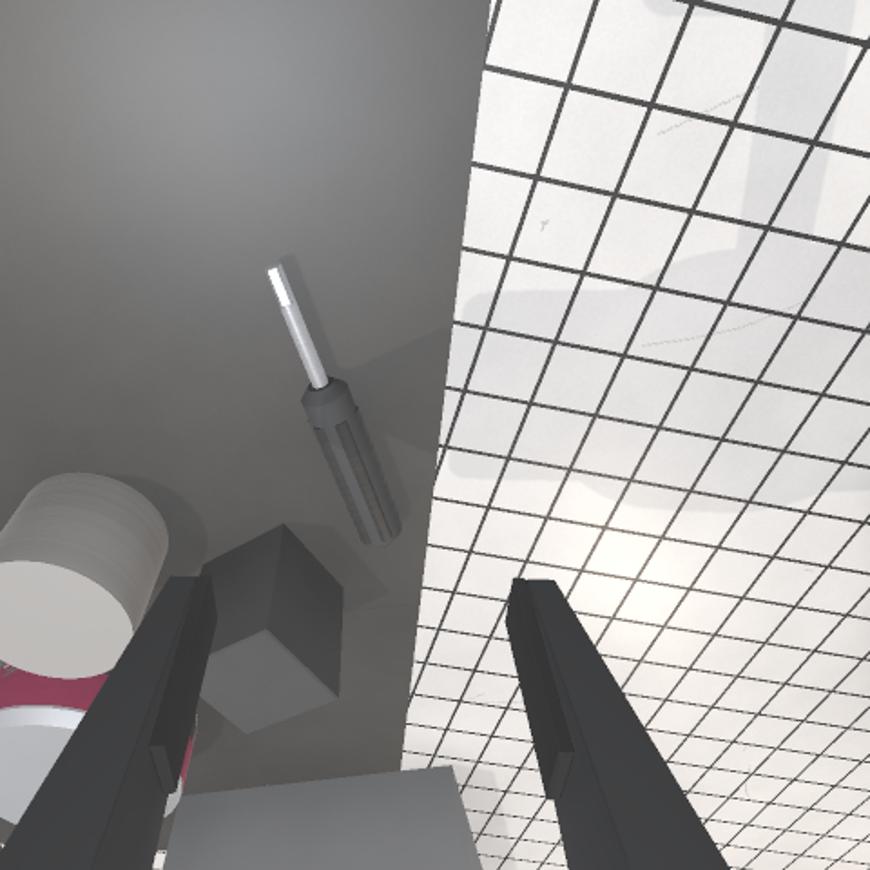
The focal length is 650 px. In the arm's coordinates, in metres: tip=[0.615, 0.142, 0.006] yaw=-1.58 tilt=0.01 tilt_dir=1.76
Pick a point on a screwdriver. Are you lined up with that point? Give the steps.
Screwdriver: at (341, 434)
Spot straight below the gripper: (363, 394)
Offset right in the image ≈ -0.006 m
Offset up in the image ≈ -0.005 m
Image right, in the arm's axes = (cos(yaw), sin(yaw)) = (cos(-1.58), sin(-1.58)) = (-0.009, -1.000)
Image up, in the arm's axes = (-sin(yaw), cos(yaw)) = (1.000, -0.009)
Move = offset right × image right + offset up × image up = -0.006 × (-0.009, -1.000) + (-0.005) × (1.000, -0.009) = (-0.005, 0.006) m
Target = tip + move = (0.615, 0.142) + (-0.005, 0.006) = (0.610, 0.148) m
Length of the move = √((-0.005)² + 0.006²) = 0.008 m
Lined up (within 0.02 m)? 0.008 < 0.02, so yes
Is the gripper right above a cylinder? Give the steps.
Cylinder: at (67, 577)
Spot straight below the gripper: (363, 394)
Offset right in the image ≈ -0.080 m
Offset up in the image ≈ -0.035 m
Image right, in the arm's axes = (cos(yaw), sin(yaw)) = (cos(-1.58), sin(-1.58)) = (-0.009, -1.000)
Image up, in the arm's axes = (-sin(yaw), cos(yaw)) = (1.000, -0.009)
Move = offset right × image right + offset up × image up = -0.080 × (-0.009, -1.000) + (-0.035) × (1.000, -0.009) = (-0.034, 0.080) m
Target = tip + move = (0.615, 0.142) + (-0.034, 0.080) = (0.581, 0.222) m
Length of the move = √((-0.034)² + 0.080²) = 0.087 m
Lined up (within 0.02 m)? 0.087 ≥ 0.02, so no
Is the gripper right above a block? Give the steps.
Block: at (272, 631)
Spot straight below the gripper: (363, 394)
Offset right in the image ≈ -0.025 m
Offset up in the image ≈ -0.051 m
Image right, in the arm's axes = (cos(yaw), sin(yaw)) = (cos(-1.58), sin(-1.58)) = (-0.009, -1.000)
Image up, in the arm's axes = (-sin(yaw), cos(yaw)) = (1.000, -0.009)
Move = offset right × image right + offset up × image up = -0.025 × (-0.009, -1.000) + (-0.051) × (1.000, -0.009) = (-0.051, 0.025) m
Target = tip + move = (0.615, 0.142) + (-0.051, 0.025) = (0.564, 0.167) m
Length of the move = √((-0.051)² + 0.025²) = 0.057 m
Lined up (within 0.02 m)? 0.057 ≥ 0.02, so no
